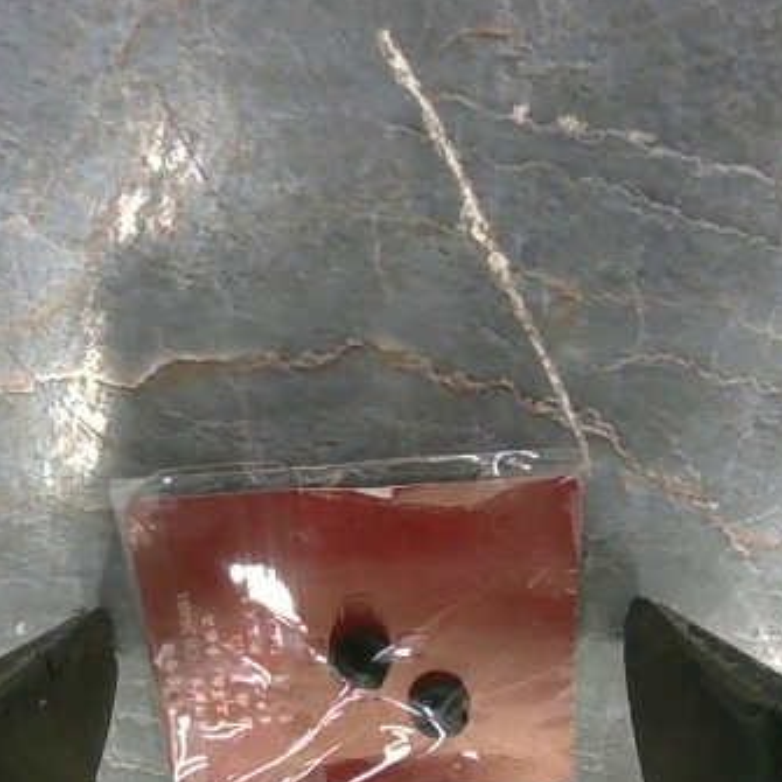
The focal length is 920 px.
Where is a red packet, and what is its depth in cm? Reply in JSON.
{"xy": [360, 643], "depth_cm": 15.1}
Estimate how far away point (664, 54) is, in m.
0.121
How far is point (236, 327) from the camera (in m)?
0.134
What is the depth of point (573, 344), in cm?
13.5
